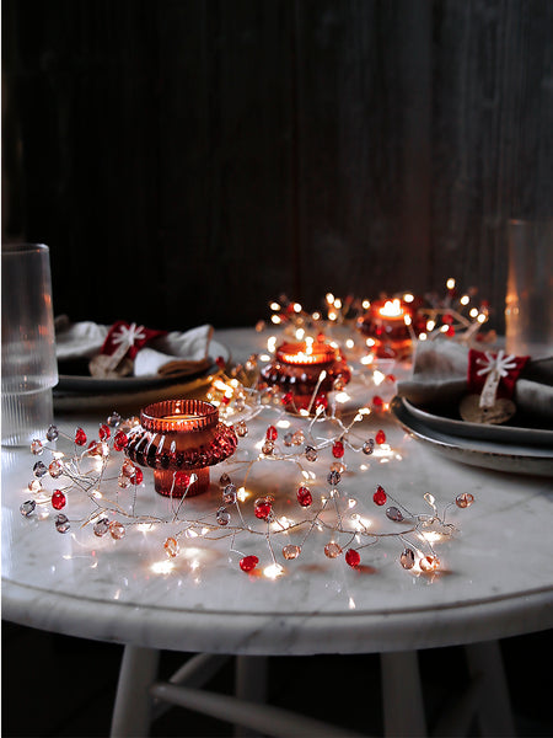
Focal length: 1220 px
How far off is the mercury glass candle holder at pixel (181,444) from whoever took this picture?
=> 1.15m.
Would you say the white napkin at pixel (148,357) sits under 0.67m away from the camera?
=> No.
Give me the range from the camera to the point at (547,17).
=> 1.91m.
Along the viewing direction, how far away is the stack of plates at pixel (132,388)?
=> 1.41m.
